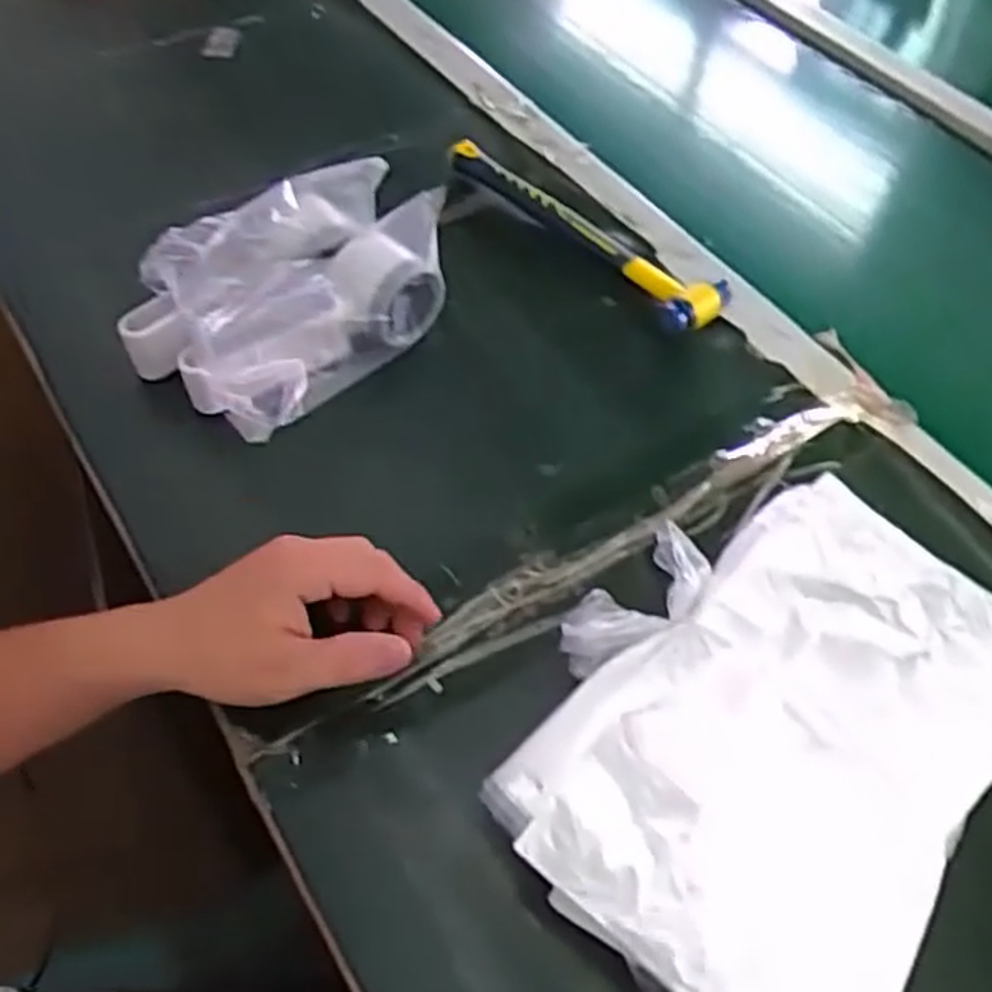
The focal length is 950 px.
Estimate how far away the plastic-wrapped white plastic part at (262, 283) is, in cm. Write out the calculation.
Edge pixels: (146, 380), (443, 188)
Real span: about 22.3 cm
Span in the image = sqrt((443 - 146)^2 + (380 - 188)^2) = 354 px
Depth = focal length * real span / span in the image = 950 * 22.3 / 354 = 59.8 cm
